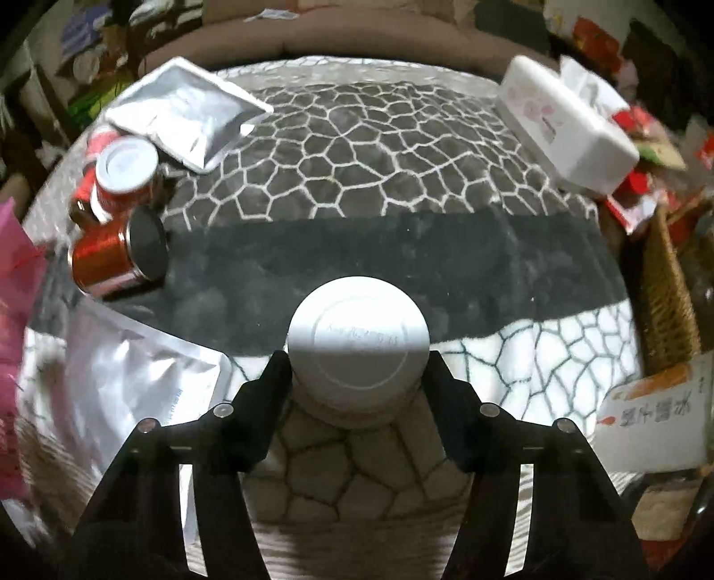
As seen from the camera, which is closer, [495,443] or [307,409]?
[495,443]

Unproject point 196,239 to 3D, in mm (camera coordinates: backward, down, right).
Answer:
(-175, -35, -115)

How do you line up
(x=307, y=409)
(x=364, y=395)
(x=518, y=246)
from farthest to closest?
(x=518, y=246), (x=307, y=409), (x=364, y=395)

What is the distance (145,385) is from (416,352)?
0.522 feet

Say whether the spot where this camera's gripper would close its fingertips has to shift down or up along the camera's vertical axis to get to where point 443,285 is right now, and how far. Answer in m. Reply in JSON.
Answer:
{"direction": "up", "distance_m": 0.037}

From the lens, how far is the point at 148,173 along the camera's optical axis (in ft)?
0.514

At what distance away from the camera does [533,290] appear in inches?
6.54

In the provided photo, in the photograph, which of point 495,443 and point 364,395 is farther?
point 364,395

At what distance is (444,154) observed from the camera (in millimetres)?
223

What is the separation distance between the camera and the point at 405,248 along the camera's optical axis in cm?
17.6

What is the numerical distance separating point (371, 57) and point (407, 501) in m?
1.008

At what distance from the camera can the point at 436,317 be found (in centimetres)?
15.6

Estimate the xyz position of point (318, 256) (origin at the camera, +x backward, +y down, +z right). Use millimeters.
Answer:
(-171, -19, -23)

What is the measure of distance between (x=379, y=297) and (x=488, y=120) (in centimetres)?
30.1

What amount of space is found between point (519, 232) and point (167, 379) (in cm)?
26.8

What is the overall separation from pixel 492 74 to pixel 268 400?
1091 mm

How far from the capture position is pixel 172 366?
5.27 inches

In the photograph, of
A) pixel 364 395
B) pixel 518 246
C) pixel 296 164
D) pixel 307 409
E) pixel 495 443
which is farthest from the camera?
pixel 296 164

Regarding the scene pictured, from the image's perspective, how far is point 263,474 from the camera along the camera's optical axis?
0.376 ft

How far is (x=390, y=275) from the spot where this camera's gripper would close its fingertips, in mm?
61

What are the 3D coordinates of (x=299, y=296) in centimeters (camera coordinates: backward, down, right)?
(-15.9, 0.6, -3.2)

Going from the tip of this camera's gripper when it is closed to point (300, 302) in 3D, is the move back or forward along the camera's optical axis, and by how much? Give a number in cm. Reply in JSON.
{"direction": "forward", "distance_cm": 2.8}

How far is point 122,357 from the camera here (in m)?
0.131

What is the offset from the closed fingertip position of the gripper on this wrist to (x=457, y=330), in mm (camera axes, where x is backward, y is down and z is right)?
(-24, -11, 59)

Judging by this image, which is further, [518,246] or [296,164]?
[296,164]

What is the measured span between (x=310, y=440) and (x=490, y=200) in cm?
21.0

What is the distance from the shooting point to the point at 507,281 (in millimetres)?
165
